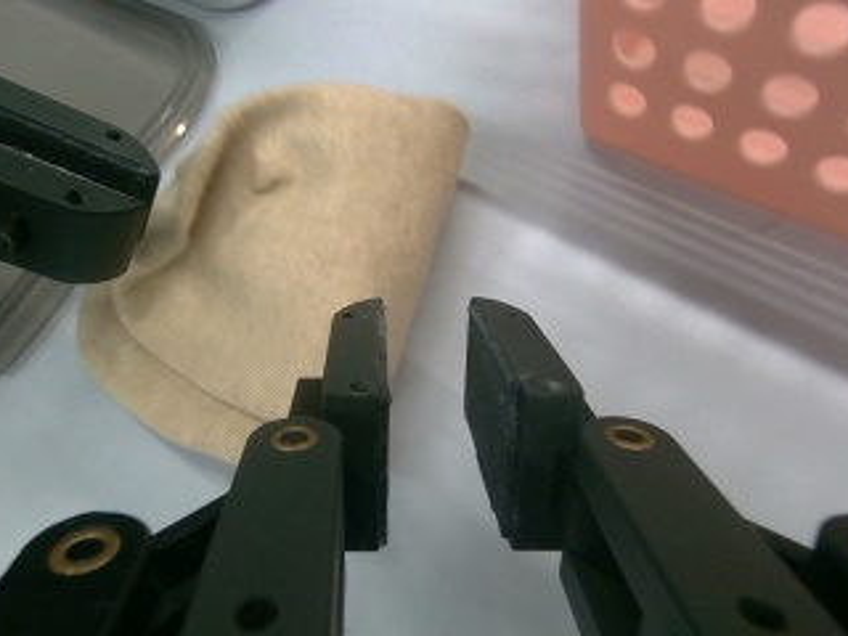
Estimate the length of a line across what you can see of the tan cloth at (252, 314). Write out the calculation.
Real size: about 10.2 cm
Endpoints: (164, 434), (414, 98)
Apparent size = sqrt((414 - 164)^2 + (434 - 98)^2) = 419 px
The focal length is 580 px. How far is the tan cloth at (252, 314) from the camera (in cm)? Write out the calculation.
Distance = focal length * real size / apparent size = 580 * 10.2 / 419 = 14.1 cm
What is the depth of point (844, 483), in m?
0.113
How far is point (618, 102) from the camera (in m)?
0.134
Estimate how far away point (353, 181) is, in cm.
13.3
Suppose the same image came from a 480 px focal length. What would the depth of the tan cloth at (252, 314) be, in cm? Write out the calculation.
Distance = focal length * real size / apparent size = 480 * 10.2 / 419 = 11.7 cm
